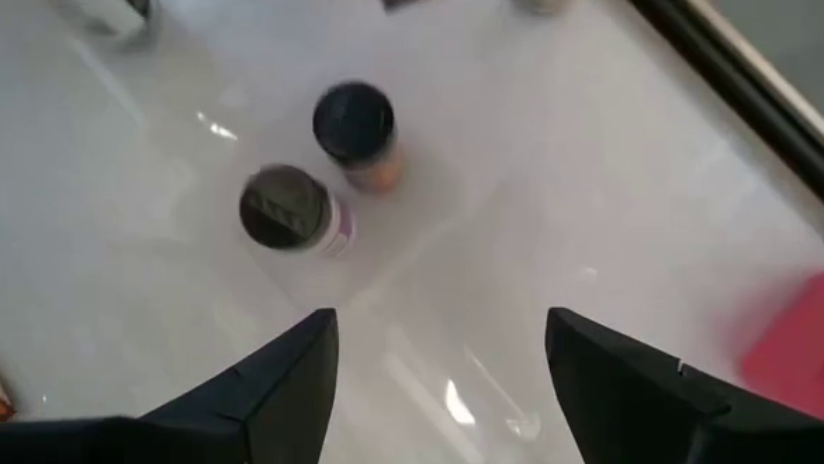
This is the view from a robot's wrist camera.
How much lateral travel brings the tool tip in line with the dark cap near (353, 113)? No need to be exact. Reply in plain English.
The arm's lateral step to align the jaws with the dark cap near (353, 113) is 4 centimetres to the left.
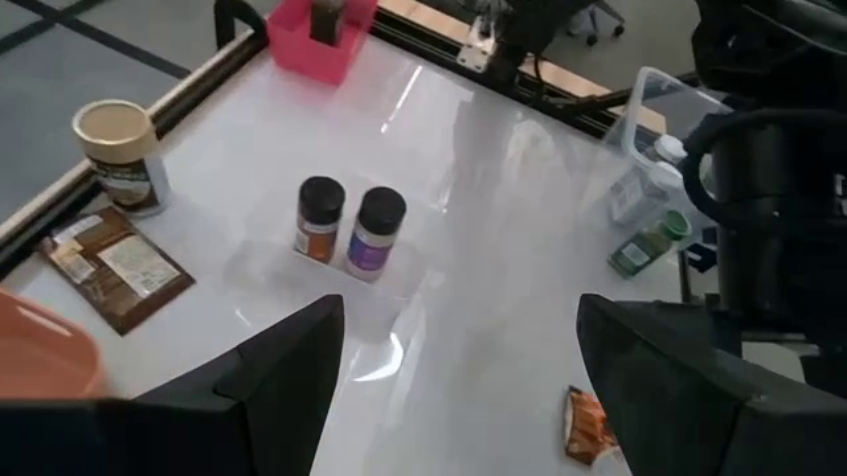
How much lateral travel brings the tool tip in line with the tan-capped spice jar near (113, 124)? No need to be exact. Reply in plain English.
The arm's lateral step to align the jaws with the tan-capped spice jar near (113, 124) is 30 centimetres to the left.
